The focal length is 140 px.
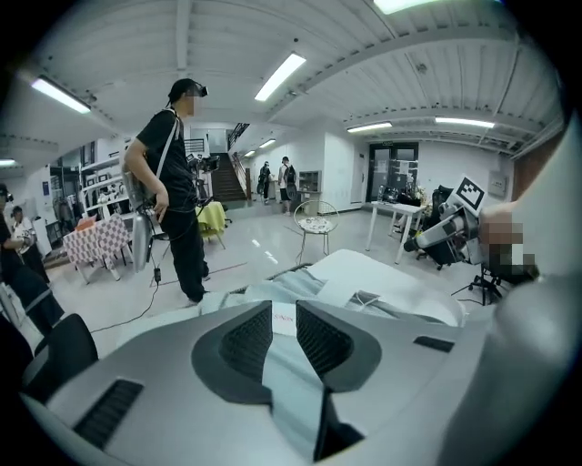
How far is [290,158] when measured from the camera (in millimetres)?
4514

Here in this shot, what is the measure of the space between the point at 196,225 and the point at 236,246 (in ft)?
4.436

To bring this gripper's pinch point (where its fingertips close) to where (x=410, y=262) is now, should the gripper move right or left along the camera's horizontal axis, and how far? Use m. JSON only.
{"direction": "right", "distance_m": 1.828}

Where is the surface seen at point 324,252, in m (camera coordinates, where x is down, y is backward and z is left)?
(0.289, -1.976, -0.542)

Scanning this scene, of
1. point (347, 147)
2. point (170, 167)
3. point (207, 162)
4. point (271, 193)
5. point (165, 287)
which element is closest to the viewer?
point (170, 167)

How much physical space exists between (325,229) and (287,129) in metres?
4.149

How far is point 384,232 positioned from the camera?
9.022 ft

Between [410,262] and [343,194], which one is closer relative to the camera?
[410,262]

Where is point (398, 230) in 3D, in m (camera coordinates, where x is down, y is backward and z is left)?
(-0.055, -2.676, -2.586)

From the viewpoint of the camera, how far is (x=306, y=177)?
13.313 ft

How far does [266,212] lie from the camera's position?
411.6 centimetres

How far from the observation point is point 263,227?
10.008 feet

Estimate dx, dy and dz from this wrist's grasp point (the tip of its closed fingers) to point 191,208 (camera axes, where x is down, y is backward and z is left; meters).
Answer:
(-0.207, -0.648, 0.614)

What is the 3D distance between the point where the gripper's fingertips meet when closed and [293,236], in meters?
2.455

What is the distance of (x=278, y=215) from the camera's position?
399.4 centimetres

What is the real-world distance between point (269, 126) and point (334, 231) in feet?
11.358

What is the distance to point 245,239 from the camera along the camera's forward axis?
2.406 metres

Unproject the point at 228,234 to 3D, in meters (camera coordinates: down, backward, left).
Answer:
(0.026, -2.623, 1.175)

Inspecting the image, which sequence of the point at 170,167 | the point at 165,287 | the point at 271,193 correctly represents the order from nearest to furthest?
the point at 170,167 → the point at 165,287 → the point at 271,193

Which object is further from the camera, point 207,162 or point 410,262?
point 410,262

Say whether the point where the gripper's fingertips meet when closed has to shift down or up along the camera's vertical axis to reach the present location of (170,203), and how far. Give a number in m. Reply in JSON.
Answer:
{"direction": "up", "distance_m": 0.225}

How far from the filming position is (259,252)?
1.973 m

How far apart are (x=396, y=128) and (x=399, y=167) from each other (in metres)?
1.520

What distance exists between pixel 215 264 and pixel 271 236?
1.168 m

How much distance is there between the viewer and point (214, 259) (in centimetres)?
175.5

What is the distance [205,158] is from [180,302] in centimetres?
128.0

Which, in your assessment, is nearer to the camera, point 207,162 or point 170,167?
point 170,167
